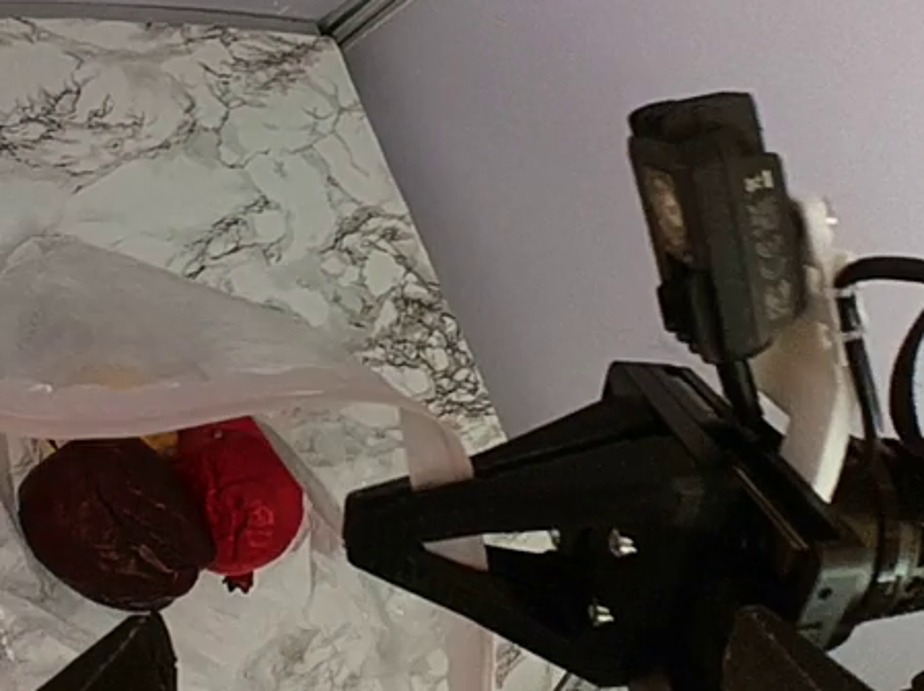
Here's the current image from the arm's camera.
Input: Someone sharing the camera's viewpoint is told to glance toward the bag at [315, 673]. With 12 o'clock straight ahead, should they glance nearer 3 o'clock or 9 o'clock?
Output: 9 o'clock
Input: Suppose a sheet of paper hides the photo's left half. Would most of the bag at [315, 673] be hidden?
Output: yes
